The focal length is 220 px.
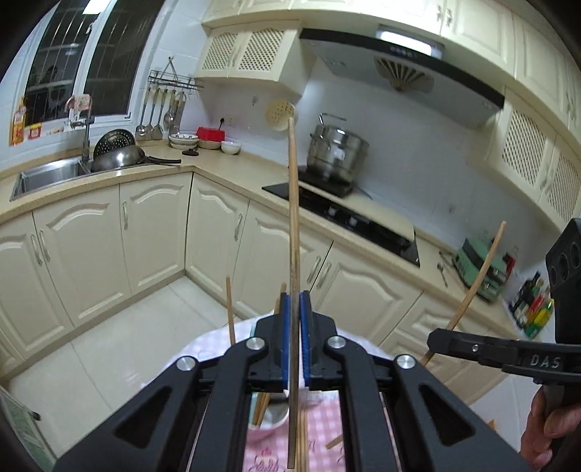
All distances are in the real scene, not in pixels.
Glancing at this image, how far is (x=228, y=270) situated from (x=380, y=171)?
1.035 meters

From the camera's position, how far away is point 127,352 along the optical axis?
80.4 centimetres

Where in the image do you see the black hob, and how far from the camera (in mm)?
(348, 217), 911 mm

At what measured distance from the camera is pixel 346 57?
0.785 metres

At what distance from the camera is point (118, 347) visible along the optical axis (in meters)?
0.796

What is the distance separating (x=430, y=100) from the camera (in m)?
0.865

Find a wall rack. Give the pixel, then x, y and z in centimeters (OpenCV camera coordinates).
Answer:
(165, 79), at (-84.2, -107.9, 99.5)

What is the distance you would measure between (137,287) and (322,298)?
1.027 m

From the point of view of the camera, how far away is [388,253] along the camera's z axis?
80.0 centimetres

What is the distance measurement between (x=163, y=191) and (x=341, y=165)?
862 millimetres

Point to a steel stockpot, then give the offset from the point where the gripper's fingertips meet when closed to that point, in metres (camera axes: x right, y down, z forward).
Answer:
(335, 153), offset (0.189, -0.431, 0.785)

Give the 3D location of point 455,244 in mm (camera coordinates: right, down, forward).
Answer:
(989, 5, 1103)

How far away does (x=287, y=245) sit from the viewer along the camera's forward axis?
0.945 metres

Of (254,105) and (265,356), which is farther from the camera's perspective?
(254,105)

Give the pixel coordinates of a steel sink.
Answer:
[47,174]

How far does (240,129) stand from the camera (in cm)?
150.8

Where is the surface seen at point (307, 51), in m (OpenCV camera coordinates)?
(0.090, -1.148, 0.969)

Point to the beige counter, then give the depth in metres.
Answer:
(217, 168), 1.091 metres

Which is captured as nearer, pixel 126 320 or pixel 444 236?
pixel 126 320

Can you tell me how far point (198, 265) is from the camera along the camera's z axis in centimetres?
130.4

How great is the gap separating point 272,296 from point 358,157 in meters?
0.790

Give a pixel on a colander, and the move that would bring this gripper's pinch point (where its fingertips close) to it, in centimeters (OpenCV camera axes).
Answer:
(116,145), offset (-90.6, -53.9, 66.6)

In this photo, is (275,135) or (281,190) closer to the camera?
(281,190)
